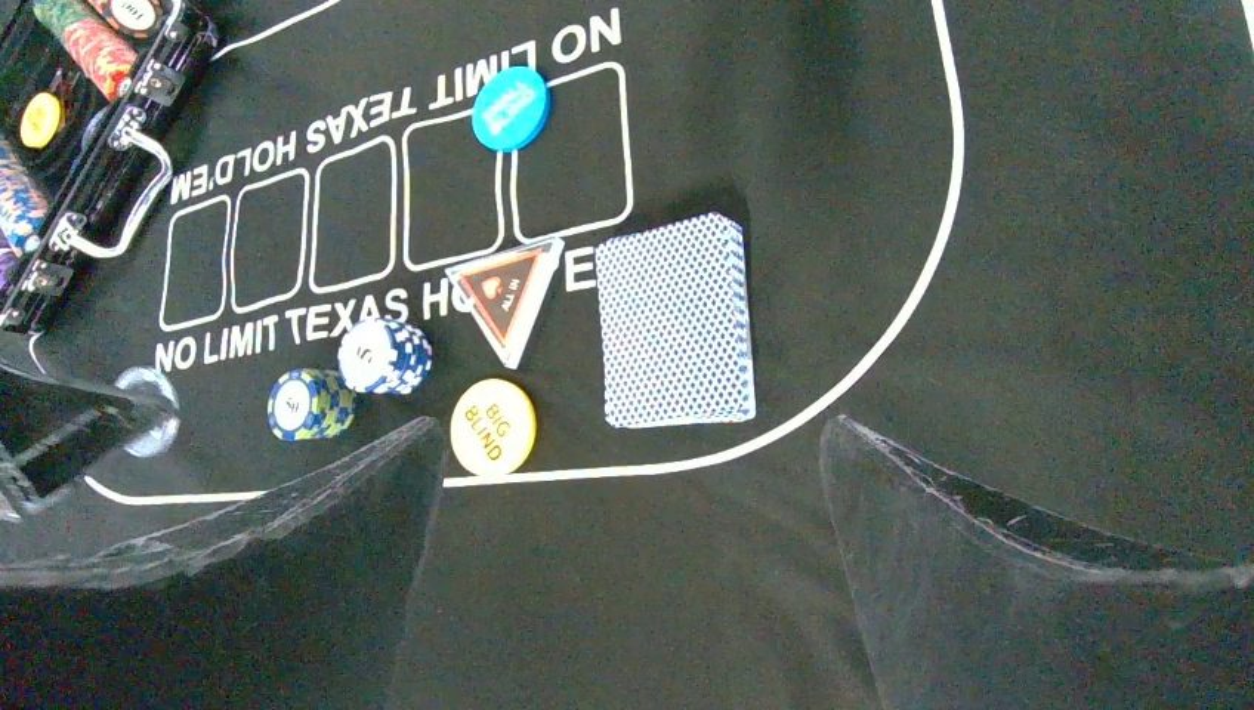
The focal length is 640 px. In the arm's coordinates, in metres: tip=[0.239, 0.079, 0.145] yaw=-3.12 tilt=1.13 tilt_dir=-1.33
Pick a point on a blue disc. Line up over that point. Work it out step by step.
Blue disc: at (510, 102)
Going straight down, the gripper lands at: (770, 453)
Offset right in the picture ≈ -0.135 m
Offset up in the picture ≈ 0.200 m
Picture right, in the arm's axes = (cos(yaw), sin(yaw)) = (cos(-3.12), sin(-3.12)) = (-1.000, -0.022)
Picture up, in the arm's axes = (-sin(yaw), cos(yaw)) = (0.022, -1.000)
Move = offset right · picture right + offset up · picture up = -0.135 · (-1.000, -0.022) + 0.200 · (0.022, -1.000) = (0.139, -0.197) m
New position = tip + move = (0.239, 0.079) + (0.139, -0.197) = (0.378, -0.118) m
Distance to move = √(0.139² + (-0.197)²) = 0.241 m
Lined up to begin with (within 0.02 m)? 0.241 ≥ 0.02, so no
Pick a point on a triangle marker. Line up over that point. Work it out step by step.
Triangle marker: at (503, 280)
Going straight down, the gripper lands at: (770, 453)
Offset right in the picture ≈ -0.135 m
Offset up in the picture ≈ 0.094 m
Picture right, in the arm's axes = (cos(yaw), sin(yaw)) = (cos(-3.12), sin(-3.12)) = (-1.000, -0.022)
Picture up, in the arm's axes = (-sin(yaw), cos(yaw)) = (0.022, -1.000)
Move = offset right · picture right + offset up · picture up = -0.135 · (-1.000, -0.022) + 0.094 · (0.022, -1.000) = (0.137, -0.091) m
New position = tip + move = (0.239, 0.079) + (0.137, -0.091) = (0.376, -0.012) m
Distance to move = √(0.137² + (-0.091)²) = 0.164 m
Lined up to begin with (within 0.02 m)? 0.164 ≥ 0.02, so no
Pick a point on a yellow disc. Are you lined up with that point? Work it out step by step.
Yellow disc: at (494, 413)
Going straight down, the gripper lands at: (770, 453)
Offset right in the picture ≈ -0.142 m
Offset up in the picture ≈ 0.024 m
Picture right, in the arm's axes = (cos(yaw), sin(yaw)) = (cos(-3.12), sin(-3.12)) = (-1.000, -0.022)
Picture up, in the arm's axes = (-sin(yaw), cos(yaw)) = (0.022, -1.000)
Move = offset right · picture right + offset up · picture up = -0.142 · (-1.000, -0.022) + 0.024 · (0.022, -1.000) = (0.143, -0.021) m
New position = tip + move = (0.239, 0.079) + (0.143, -0.021) = (0.382, 0.058) m
Distance to move = √(0.143² + (-0.021)²) = 0.145 m
Lined up (within 0.02 m)? 0.145 ≥ 0.02, so no
